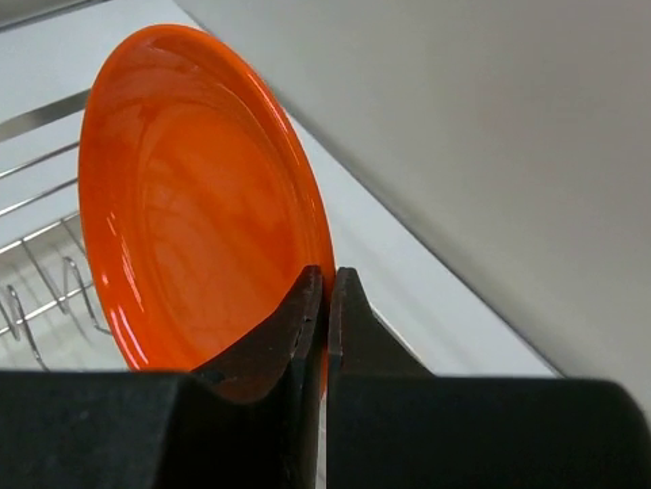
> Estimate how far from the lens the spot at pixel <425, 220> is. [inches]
18.4 inches
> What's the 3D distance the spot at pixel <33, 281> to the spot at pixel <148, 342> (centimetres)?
23.0 centimetres
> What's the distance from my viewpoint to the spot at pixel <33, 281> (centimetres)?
40.3 centimetres
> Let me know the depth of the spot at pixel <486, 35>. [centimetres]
30.5 centimetres
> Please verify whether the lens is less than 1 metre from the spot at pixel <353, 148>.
yes
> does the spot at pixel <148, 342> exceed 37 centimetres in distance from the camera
no
